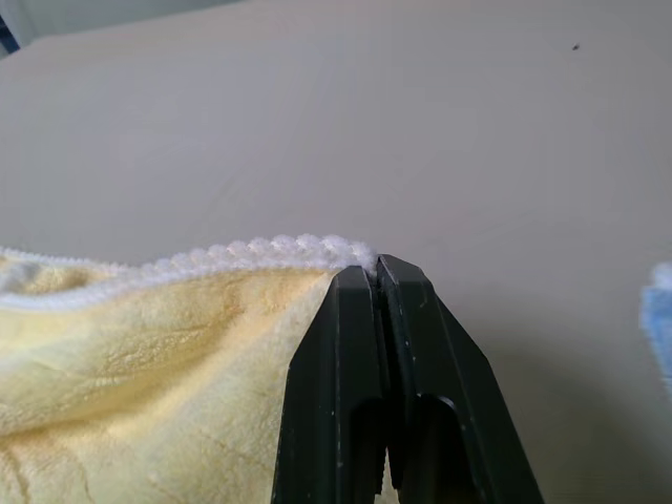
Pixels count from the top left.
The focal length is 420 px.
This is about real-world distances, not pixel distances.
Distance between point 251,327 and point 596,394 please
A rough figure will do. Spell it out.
eleven centimetres
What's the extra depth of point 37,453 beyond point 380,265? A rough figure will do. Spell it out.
three centimetres
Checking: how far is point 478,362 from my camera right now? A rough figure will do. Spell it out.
seven centimetres
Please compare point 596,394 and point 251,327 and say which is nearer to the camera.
point 251,327
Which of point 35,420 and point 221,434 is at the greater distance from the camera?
point 35,420
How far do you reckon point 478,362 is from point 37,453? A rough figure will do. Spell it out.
fourteen centimetres
